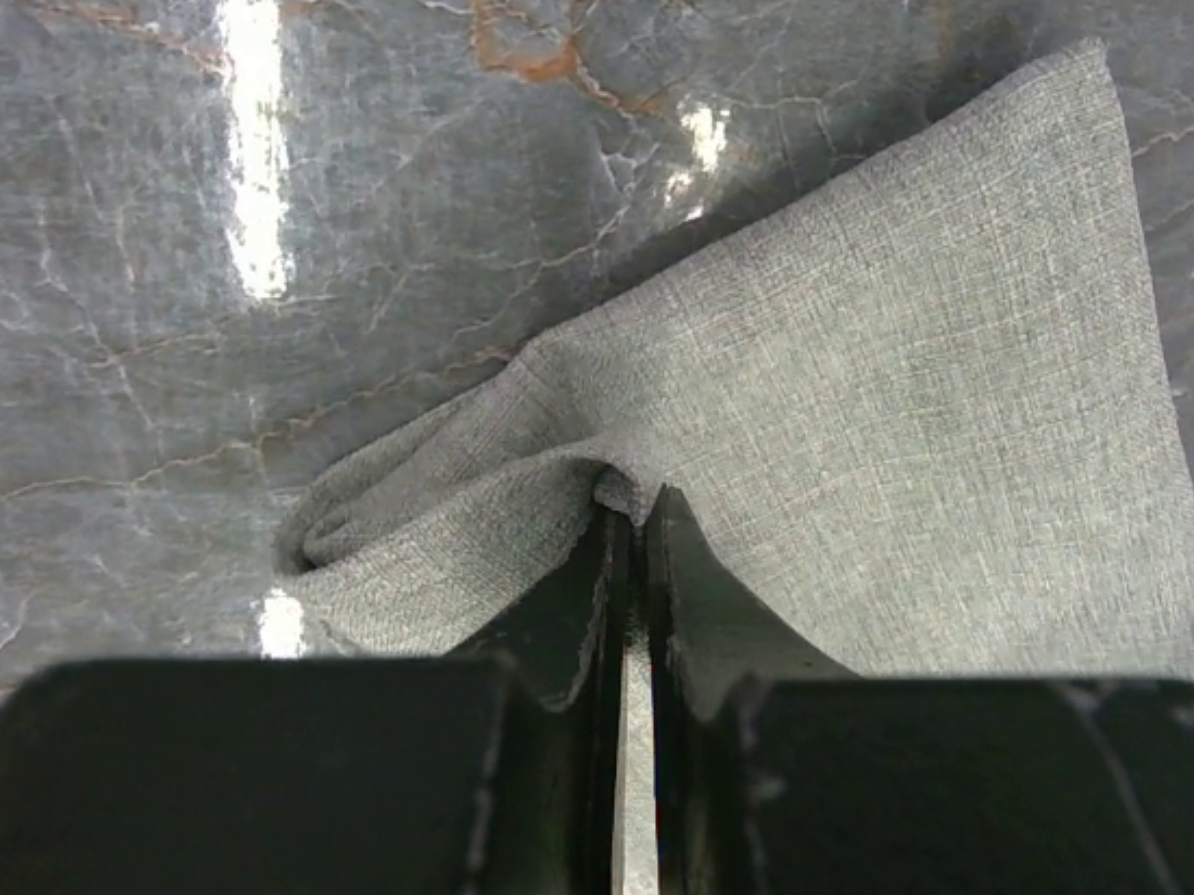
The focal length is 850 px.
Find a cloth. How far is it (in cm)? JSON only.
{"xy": [895, 389], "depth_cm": 16.2}
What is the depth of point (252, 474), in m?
0.161
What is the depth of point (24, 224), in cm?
13.4
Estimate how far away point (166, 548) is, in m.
0.166
